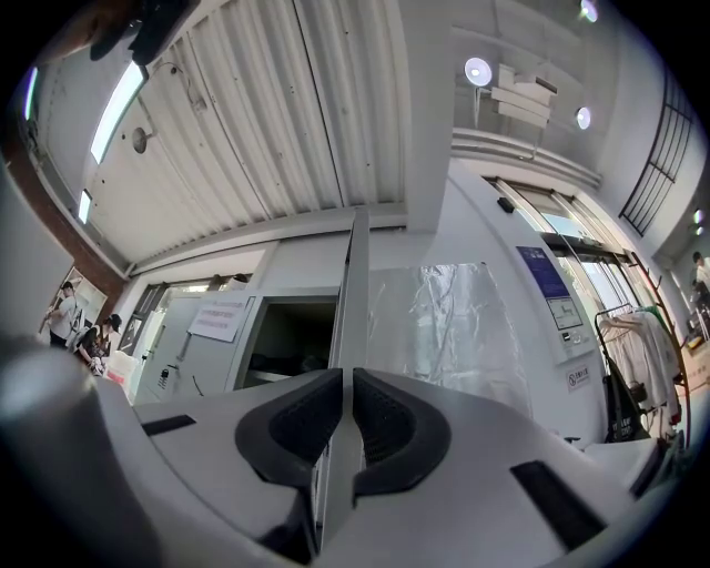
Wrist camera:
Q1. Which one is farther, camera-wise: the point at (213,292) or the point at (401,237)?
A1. the point at (401,237)

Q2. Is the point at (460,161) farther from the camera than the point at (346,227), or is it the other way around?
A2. the point at (460,161)

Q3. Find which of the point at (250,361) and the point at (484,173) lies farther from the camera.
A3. the point at (484,173)

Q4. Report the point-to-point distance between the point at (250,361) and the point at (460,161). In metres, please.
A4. ~3.51 m

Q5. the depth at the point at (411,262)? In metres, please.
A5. ~1.07 m

